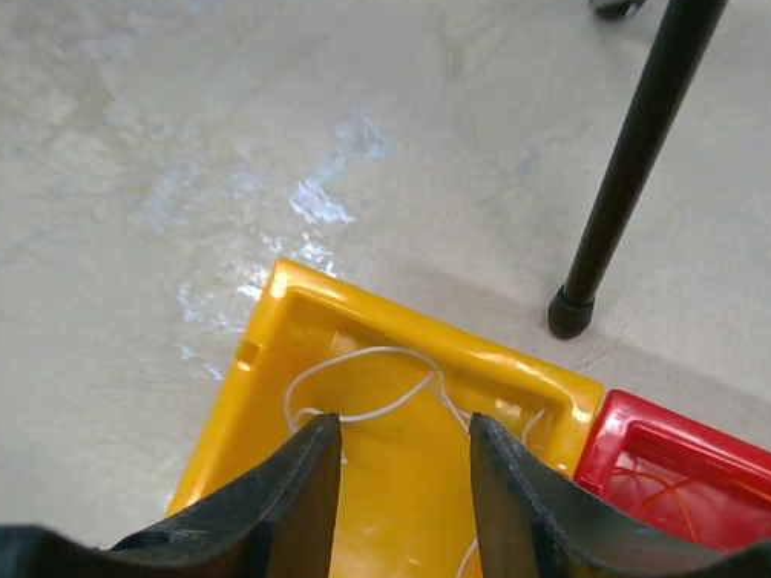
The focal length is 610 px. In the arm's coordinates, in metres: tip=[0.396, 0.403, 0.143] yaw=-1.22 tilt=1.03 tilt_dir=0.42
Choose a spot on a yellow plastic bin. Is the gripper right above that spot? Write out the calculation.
Yellow plastic bin: at (405, 529)
Spot straight below the gripper: (435, 436)
Gap right in the picture ≈ -0.014 m
Gap up in the picture ≈ -0.042 m
Picture right, in the arm's axes = (cos(yaw), sin(yaw)) = (cos(-1.22), sin(-1.22)) = (0.344, -0.939)
Picture up, in the arm's axes = (-sin(yaw), cos(yaw)) = (0.939, 0.344)
Move = gap right × picture right + gap up × picture up = -0.014 × (0.344, -0.939) + (-0.042) × (0.939, 0.344) = (-0.044, -0.001) m
Goal = tip + move = (0.396, 0.403) + (-0.044, -0.001) = (0.352, 0.402) m
Distance to move = √((-0.044)² + (-0.001)²) = 0.044 m
Lined up (within 0.02 m)? 0.044 ≥ 0.02, so no
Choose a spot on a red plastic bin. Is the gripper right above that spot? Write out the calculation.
Red plastic bin: at (647, 449)
Spot straight below the gripper: (435, 436)
Gap right in the picture ≈ 0.076 m
Gap up in the picture ≈ -0.005 m
Picture right, in the arm's axes = (cos(yaw), sin(yaw)) = (cos(-1.22), sin(-1.22)) = (0.344, -0.939)
Picture up, in the arm's axes = (-sin(yaw), cos(yaw)) = (0.939, 0.344)
Move = gap right × picture right + gap up × picture up = 0.076 × (0.344, -0.939) + (-0.005) × (0.939, 0.344) = (0.021, -0.073) m
Goal = tip + move = (0.396, 0.403) + (0.021, -0.073) = (0.417, 0.330) m
Distance to move = √(0.021² + (-0.073)²) = 0.076 m
Lined up (within 0.02 m)? 0.076 ≥ 0.02, so no
